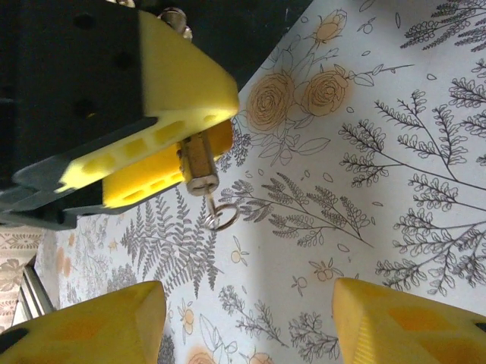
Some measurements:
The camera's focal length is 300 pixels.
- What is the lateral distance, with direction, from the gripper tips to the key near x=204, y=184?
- 0.6 inches left, approximately.
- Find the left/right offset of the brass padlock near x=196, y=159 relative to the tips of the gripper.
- I'd say 0.7 inches left.
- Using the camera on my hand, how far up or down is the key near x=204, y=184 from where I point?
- I'd say 1.0 inches up.
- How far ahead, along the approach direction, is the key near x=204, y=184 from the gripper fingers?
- Approximately 1.1 inches.
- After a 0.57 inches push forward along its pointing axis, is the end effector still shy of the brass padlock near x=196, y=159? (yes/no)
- yes
